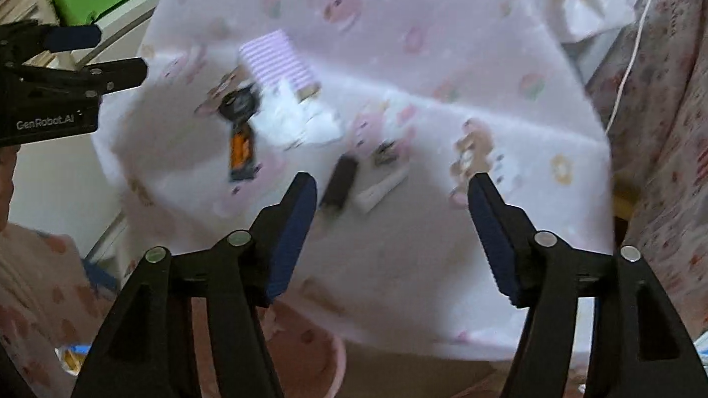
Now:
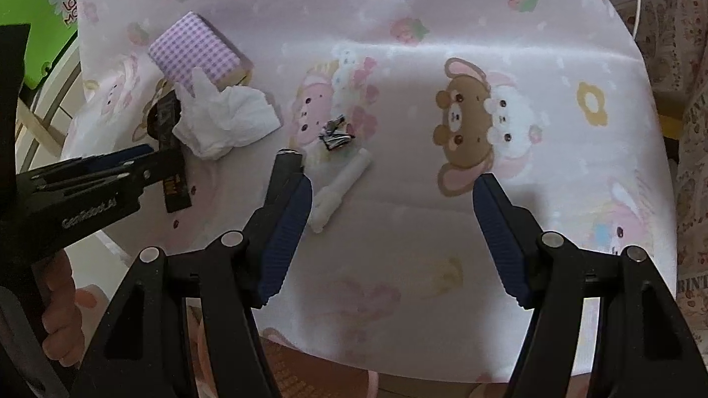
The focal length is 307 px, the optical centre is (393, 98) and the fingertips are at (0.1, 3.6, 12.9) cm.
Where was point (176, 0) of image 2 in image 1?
[268, 15]
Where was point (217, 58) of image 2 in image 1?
[299, 74]
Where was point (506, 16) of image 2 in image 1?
[515, 99]
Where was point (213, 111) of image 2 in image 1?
[292, 113]
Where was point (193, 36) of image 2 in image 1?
[281, 50]
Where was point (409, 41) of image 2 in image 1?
[444, 100]
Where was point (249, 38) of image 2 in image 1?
[322, 65]
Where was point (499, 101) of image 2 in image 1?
[498, 155]
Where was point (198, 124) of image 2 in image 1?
[277, 120]
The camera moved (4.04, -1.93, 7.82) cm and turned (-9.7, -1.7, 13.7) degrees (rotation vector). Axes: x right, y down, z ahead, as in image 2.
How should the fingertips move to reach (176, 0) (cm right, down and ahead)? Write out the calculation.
Match in image 1: (268, 15)
Lens distortion: too large to triangulate
Depth ≈ 19.8 cm
Right of the camera ≈ -18.0 cm
Down from the camera ≈ -8.2 cm
From the fingertips = (right, down, depth) - fingertips = (-18.0, -8.2, 19.8) - (0.1, 3.6, 12.9) = (-18.1, -11.8, 6.9) cm
Would closing now pinch that exact spot? no
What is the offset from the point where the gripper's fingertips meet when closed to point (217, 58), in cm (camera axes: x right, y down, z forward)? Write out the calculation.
Match in image 1: (299, 74)
Lens distortion: too large to triangulate
Depth ≈ 19.8 cm
Right of the camera ≈ -12.9 cm
Down from the camera ≈ -3.0 cm
From the fingertips = (right, down, depth) - fingertips = (-12.9, -3.0, 19.8) - (0.1, 3.6, 12.9) = (-13.0, -6.6, 6.9) cm
Would closing now pinch that exact spot? no
